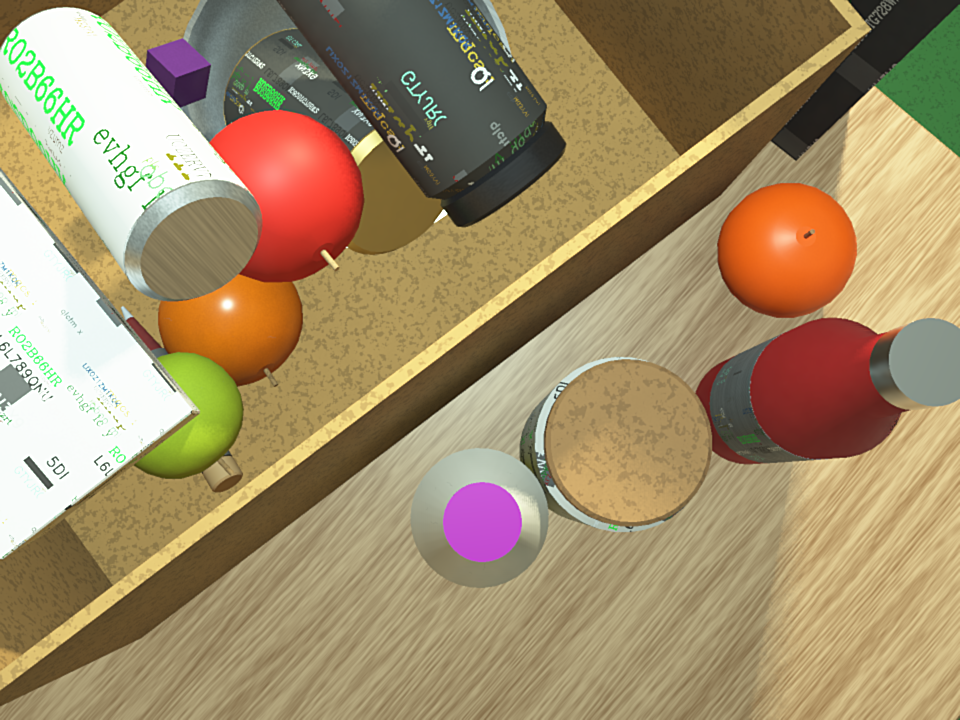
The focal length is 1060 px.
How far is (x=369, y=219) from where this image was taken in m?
0.498

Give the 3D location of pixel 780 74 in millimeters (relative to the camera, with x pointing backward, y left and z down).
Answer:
(-444, -126, -120)

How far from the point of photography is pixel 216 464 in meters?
0.514

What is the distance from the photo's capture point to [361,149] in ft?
1.550

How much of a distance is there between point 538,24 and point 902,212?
23.3cm

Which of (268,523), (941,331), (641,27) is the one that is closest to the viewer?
(941,331)

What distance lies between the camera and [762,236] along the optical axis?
0.533 m

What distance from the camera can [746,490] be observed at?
579mm

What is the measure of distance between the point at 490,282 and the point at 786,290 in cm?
15.8

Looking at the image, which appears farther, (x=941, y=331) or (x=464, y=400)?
(x=464, y=400)

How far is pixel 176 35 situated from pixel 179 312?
0.185m

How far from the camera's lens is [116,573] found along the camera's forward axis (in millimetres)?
564

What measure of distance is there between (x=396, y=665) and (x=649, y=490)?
205 millimetres

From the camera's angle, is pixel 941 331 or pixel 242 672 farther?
pixel 242 672

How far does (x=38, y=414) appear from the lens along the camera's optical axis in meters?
0.380

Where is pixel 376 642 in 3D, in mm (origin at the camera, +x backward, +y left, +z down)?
(-566, 55, 151)

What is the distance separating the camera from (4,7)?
0.539m
